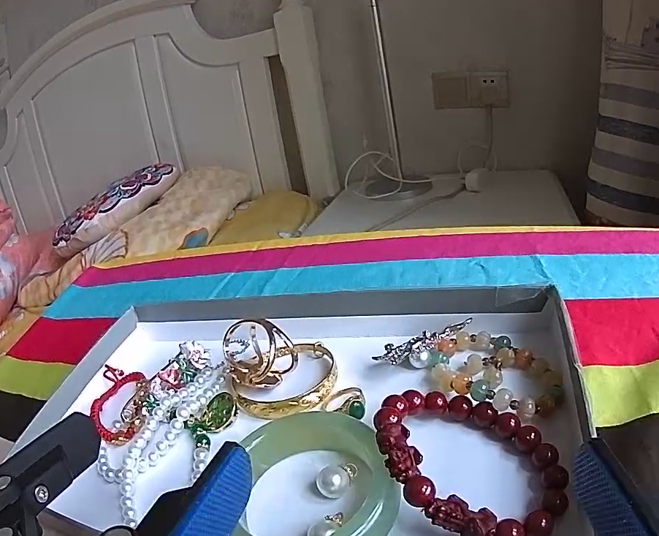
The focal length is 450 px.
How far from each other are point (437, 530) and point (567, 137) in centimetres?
103.3

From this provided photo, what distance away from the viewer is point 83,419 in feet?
0.437

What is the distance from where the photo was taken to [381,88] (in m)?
1.027

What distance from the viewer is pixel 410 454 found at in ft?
0.497

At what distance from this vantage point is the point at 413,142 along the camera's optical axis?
1.062 meters

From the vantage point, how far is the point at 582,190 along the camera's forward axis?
968 millimetres

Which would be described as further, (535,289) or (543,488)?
(535,289)

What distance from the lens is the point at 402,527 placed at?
149 millimetres

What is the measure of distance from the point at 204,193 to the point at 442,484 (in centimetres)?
101.0

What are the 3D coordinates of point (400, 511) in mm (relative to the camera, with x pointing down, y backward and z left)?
(94, -156, -25)

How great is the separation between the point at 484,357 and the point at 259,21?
42.83 inches

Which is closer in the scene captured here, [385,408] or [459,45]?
[385,408]

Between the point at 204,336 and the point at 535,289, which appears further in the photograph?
the point at 204,336

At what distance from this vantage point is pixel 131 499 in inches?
7.27

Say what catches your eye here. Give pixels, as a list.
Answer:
- red bead bracelet (470, 467)

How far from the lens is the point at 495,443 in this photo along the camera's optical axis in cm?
17.4

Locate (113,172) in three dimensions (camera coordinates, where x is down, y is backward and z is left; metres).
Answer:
(-0.320, -1.320, 0.706)

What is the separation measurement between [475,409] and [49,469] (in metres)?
0.171
